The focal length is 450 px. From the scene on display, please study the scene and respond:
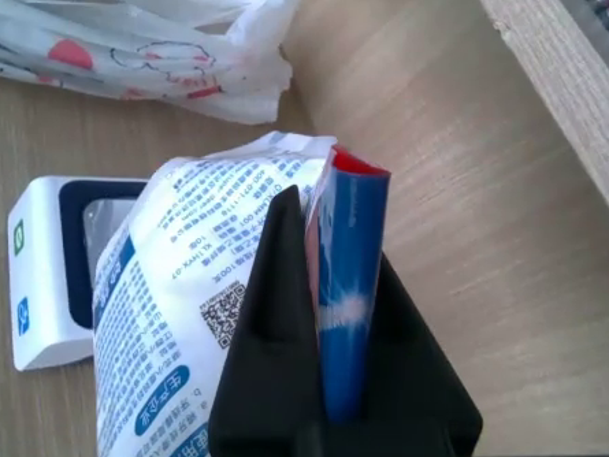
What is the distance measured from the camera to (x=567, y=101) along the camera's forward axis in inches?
7.65

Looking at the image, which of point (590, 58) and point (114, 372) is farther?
point (590, 58)

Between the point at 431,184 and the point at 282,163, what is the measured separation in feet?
1.057

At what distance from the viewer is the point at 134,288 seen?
13.2 cm

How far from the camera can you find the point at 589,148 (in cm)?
18.8

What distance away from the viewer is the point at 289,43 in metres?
0.557

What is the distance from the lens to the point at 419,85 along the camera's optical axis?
43.3 centimetres

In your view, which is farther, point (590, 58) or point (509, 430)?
point (509, 430)

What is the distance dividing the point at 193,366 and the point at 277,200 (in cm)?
4.5

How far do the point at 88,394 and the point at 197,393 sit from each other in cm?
18.3

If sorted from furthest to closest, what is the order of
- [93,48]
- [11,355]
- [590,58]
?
[93,48]
[11,355]
[590,58]

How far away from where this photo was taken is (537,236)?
14.27 inches

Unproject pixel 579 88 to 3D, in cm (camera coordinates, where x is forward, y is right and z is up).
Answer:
(18.8, 11.0, 5.6)

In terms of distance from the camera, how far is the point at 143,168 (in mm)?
341

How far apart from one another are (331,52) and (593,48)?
36.2 centimetres

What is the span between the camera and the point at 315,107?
529mm

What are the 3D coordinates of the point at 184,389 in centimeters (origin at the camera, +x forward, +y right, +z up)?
(10.4, -2.9, -3.8)

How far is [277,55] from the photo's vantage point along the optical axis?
15.68 inches

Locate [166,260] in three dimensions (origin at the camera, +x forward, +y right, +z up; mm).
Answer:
(130, -41, -10)

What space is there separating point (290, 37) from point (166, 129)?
0.838 feet

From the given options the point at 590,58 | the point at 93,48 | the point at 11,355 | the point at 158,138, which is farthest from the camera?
the point at 158,138

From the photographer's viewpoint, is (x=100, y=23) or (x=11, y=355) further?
(x=100, y=23)

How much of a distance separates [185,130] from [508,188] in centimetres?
27.6
